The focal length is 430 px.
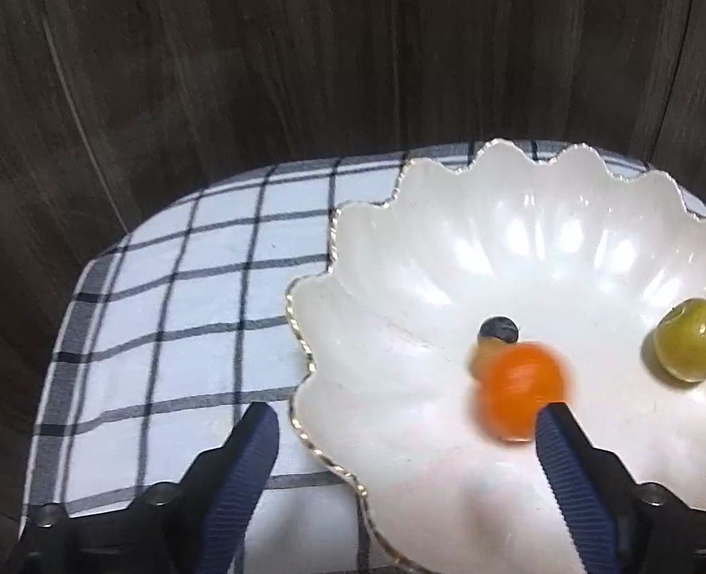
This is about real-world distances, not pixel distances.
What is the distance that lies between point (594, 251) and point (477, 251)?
0.276ft

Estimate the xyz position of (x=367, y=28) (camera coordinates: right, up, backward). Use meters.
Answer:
(0.010, 0.349, -0.510)

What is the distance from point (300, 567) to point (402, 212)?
0.666 ft

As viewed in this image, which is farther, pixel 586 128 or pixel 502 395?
pixel 586 128

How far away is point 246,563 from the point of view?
173 mm

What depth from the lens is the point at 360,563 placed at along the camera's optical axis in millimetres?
171

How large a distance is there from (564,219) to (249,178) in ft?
0.916

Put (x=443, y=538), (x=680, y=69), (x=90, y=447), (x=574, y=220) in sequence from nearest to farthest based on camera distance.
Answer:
1. (x=443, y=538)
2. (x=90, y=447)
3. (x=574, y=220)
4. (x=680, y=69)

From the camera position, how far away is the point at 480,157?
0.884 feet

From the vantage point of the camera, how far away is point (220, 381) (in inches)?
9.67

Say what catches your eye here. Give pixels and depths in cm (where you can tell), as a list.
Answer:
- white scalloped gold-rimmed dish (552,253): 26.9 cm
- blurred orange mandarin (518,390): 17.4 cm
- small tan round fruit (482,355)
- blue-checked white cloth (166,310): 28.7 cm
- round yellow-green fruit (692,338): 17.4 cm

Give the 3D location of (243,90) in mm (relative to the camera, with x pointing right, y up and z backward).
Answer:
(-127, 217, -437)

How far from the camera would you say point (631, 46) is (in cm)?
33.2

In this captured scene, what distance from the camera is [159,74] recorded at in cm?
35.5

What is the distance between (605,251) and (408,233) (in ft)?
0.453

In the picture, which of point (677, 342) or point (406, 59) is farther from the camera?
point (406, 59)

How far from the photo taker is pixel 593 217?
0.852 ft

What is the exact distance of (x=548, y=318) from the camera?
0.800 feet
